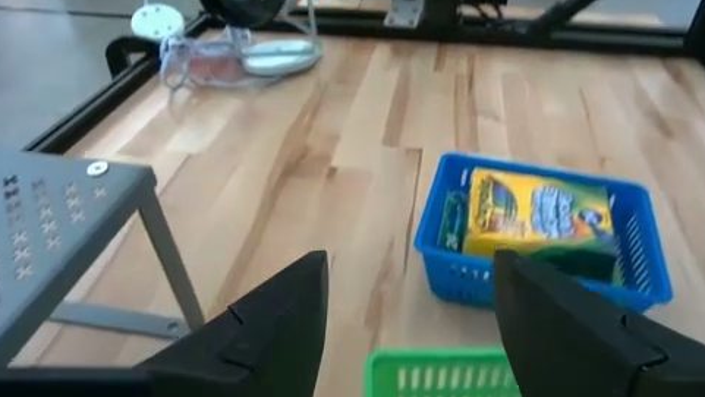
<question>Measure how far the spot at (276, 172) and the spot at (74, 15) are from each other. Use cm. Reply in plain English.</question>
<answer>Measured in 3D, the distance from the spot at (276, 172) to the spot at (74, 15) is 360 centimetres.</answer>
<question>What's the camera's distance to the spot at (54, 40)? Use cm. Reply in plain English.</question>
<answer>From where the picture was taken, the spot at (54, 40) is about 294 centimetres away.</answer>
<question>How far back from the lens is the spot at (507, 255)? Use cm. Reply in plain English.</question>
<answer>In this image, the depth of the spot at (507, 255) is roughly 10 centimetres.</answer>
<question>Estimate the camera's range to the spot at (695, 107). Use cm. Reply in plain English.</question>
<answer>The camera is separated from the spot at (695, 107) by 54 centimetres.</answer>
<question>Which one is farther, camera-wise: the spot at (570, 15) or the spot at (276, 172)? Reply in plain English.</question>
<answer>For the spot at (570, 15) versus the spot at (276, 172), the deeper object is the spot at (570, 15).</answer>
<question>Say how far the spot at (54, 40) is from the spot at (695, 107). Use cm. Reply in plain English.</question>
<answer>The distance of the spot at (54, 40) from the spot at (695, 107) is about 339 centimetres.</answer>
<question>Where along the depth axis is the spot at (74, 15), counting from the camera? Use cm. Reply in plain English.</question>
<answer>In camera coordinates, the spot at (74, 15) has a depth of 328 centimetres.</answer>
